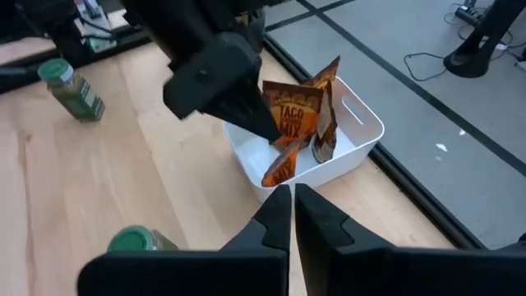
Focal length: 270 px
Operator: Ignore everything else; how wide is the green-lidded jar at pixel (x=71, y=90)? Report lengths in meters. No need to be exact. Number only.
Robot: 0.05
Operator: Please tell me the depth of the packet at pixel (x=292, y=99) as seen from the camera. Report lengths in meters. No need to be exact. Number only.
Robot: 0.37
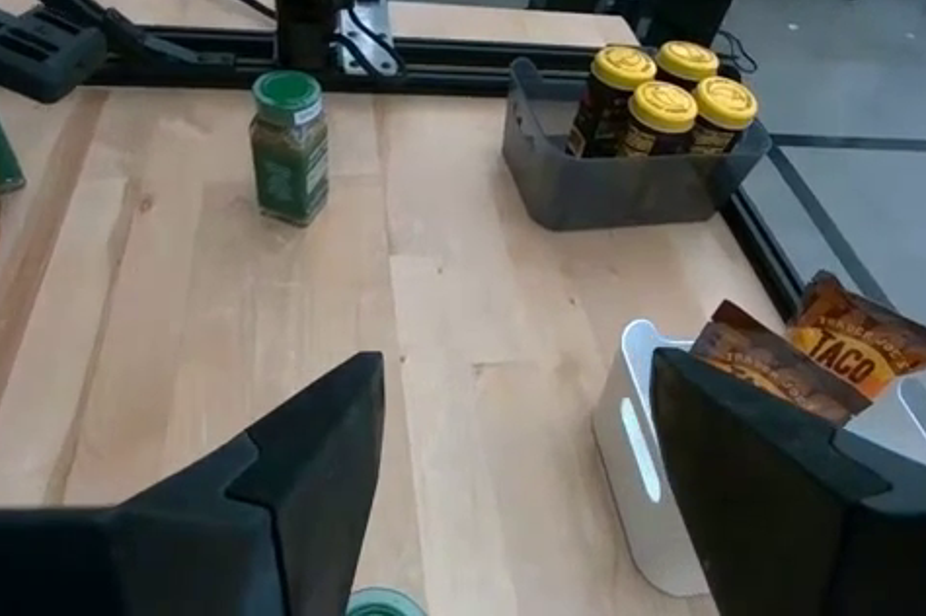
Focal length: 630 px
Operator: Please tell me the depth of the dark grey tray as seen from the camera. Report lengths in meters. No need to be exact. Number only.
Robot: 0.49
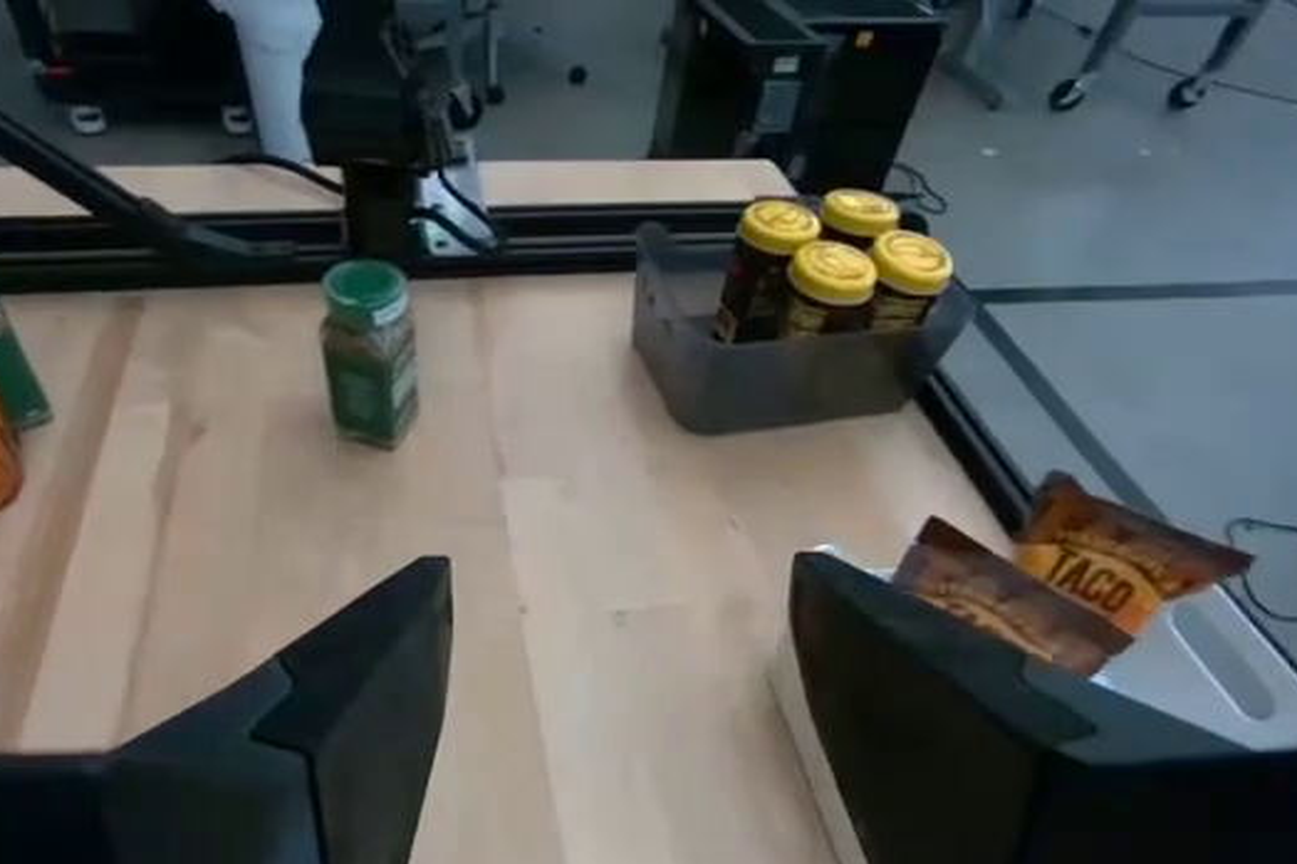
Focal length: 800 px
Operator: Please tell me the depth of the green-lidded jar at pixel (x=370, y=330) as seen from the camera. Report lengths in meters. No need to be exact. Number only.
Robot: 0.43
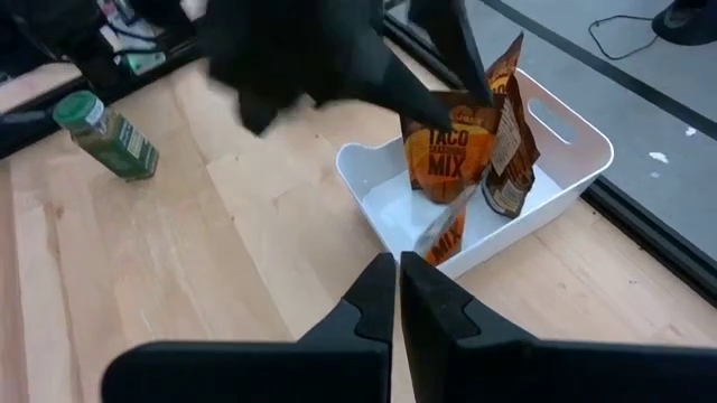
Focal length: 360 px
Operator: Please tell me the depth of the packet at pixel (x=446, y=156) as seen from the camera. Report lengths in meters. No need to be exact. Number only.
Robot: 0.33
